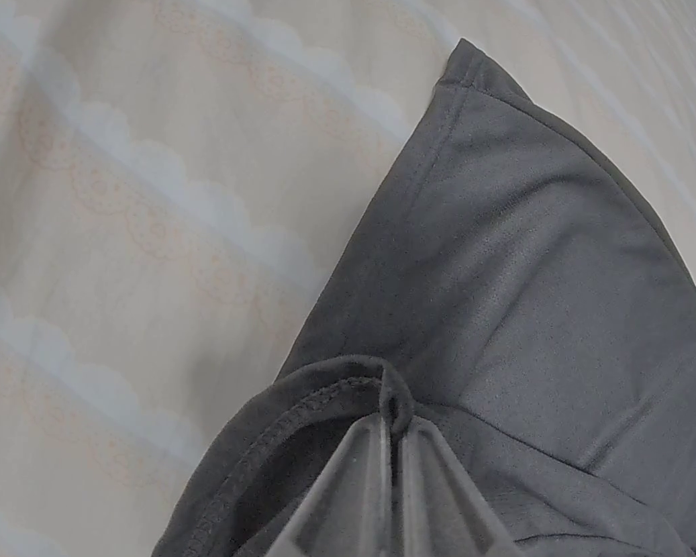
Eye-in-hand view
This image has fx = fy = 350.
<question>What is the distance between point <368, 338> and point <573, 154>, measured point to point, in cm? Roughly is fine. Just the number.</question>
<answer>15</answer>
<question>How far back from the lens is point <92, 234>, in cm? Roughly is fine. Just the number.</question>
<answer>11</answer>
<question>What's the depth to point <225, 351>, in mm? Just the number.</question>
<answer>122</answer>
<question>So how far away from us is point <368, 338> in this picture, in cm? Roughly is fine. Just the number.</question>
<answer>13</answer>
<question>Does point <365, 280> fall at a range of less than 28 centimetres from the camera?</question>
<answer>yes</answer>
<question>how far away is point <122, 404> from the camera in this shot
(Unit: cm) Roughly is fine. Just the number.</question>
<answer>11</answer>
